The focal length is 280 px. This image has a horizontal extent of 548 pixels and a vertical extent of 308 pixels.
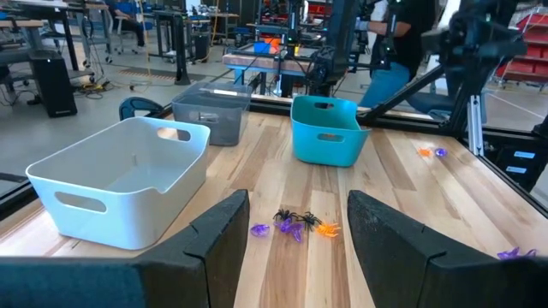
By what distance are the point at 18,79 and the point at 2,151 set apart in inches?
54.49

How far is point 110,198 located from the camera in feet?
0.859

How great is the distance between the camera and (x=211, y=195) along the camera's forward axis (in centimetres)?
40.7

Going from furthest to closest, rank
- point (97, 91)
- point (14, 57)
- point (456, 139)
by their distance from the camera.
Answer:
point (97, 91) → point (14, 57) → point (456, 139)

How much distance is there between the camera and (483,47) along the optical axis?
1.454ft

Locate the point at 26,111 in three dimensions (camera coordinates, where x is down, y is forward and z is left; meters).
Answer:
(-0.480, 2.922, 2.655)

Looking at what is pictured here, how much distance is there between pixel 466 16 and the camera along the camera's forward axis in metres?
0.462

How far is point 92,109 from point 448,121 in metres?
3.574

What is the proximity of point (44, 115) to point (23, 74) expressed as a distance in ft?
2.309

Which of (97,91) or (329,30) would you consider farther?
(97,91)

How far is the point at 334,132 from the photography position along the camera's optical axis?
47.0 cm

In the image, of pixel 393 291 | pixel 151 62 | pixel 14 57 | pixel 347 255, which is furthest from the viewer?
pixel 151 62

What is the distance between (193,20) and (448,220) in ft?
15.774

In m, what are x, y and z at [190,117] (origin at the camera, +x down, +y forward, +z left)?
(-0.074, 0.522, 0.161)

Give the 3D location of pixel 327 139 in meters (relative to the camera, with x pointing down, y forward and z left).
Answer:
(-0.032, 0.527, -0.097)

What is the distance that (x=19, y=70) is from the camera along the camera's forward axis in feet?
10.582

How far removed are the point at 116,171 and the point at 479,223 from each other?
1.770ft

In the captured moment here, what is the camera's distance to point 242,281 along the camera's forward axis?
28.0 cm

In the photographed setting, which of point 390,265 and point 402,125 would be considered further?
point 402,125

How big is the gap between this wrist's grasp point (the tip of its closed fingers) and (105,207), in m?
0.258

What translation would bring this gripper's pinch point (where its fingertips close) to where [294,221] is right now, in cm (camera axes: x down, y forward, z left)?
(6.6, 25.9, -1.4)

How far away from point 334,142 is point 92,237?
14.54 inches

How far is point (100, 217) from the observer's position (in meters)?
0.281

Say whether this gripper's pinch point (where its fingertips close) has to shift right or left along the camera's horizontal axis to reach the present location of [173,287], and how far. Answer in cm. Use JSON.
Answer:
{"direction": "left", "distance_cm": 2.6}

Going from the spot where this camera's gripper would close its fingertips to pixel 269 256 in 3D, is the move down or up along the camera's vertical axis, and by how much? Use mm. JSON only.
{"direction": "down", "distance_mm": 93}

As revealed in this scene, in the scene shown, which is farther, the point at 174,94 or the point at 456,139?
the point at 174,94

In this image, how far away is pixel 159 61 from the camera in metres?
5.257
